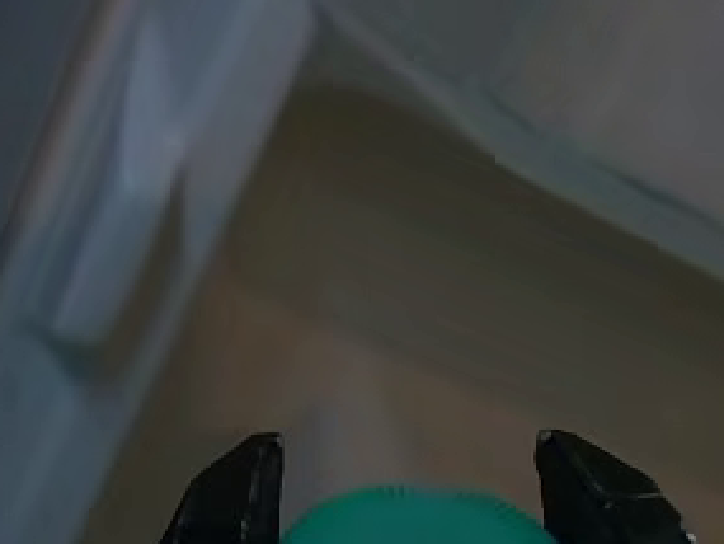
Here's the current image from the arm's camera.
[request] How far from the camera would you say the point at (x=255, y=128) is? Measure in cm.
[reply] It's roughly 13.0 cm from the lens.
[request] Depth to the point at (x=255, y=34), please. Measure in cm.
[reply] 12.6 cm from the camera.
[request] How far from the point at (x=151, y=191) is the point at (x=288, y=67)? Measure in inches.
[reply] ~0.9 in
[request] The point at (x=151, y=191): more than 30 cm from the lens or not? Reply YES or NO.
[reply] NO
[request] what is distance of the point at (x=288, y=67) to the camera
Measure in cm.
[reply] Looks like 12.9 cm.
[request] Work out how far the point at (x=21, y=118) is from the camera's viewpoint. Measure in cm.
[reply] Depth: 16.6 cm.
